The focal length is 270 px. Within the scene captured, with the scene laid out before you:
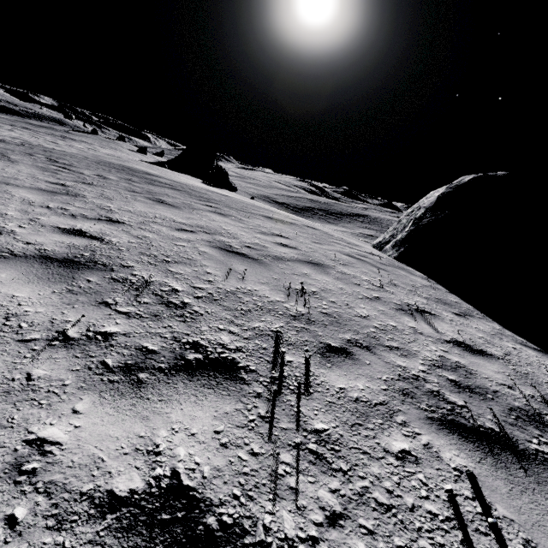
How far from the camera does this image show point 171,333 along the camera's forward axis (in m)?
2.39

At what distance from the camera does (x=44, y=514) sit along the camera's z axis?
107 centimetres

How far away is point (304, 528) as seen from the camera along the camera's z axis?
4.13 ft

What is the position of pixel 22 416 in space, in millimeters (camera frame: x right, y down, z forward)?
(-1276, 724, 1392)

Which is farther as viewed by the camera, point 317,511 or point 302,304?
point 302,304

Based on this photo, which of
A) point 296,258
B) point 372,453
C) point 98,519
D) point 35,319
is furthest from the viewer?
point 296,258

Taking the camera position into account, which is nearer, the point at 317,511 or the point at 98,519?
the point at 98,519

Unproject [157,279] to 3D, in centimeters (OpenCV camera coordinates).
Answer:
(-139, 7, 327)

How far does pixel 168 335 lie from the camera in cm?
236

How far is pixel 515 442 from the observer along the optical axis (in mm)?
2258

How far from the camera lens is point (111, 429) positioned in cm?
145

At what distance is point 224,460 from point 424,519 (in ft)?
3.62

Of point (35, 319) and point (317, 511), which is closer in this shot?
point (317, 511)

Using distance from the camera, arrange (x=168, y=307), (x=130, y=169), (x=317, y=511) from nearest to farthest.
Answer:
(x=317, y=511) < (x=168, y=307) < (x=130, y=169)

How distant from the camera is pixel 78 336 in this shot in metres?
2.04

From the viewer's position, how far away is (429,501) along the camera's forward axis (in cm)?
156

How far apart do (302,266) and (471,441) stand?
366cm

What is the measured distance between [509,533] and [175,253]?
14.0 feet

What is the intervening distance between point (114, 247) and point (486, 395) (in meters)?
4.83

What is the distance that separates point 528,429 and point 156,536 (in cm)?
313

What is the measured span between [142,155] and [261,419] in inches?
1946

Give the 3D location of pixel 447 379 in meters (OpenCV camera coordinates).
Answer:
(1.84, 1.12, 2.91)

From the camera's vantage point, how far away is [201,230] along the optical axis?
599cm
